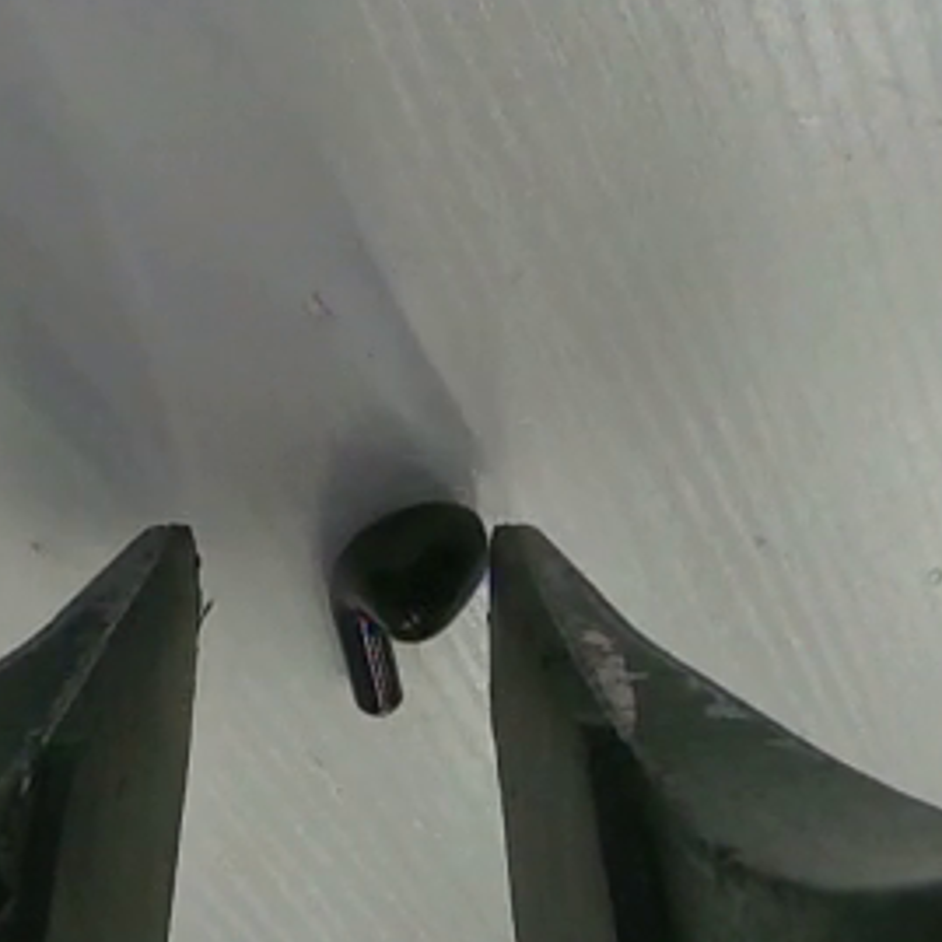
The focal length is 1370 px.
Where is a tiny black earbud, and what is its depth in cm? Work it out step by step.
Position in the image: (400, 579)
Opposite edges: (340, 558), (441, 627)
Span in the image = sqrt((441 - 340)^2 + (627 - 558)^2) = 122 px
Actual span ≈ 1.4 cm
Distance from the camera = focal length * actual span / span in the image = 1370 * 1.4 / 122 = 15.7 cm
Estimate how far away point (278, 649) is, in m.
0.165
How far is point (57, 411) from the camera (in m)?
0.142
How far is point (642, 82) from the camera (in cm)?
12.6
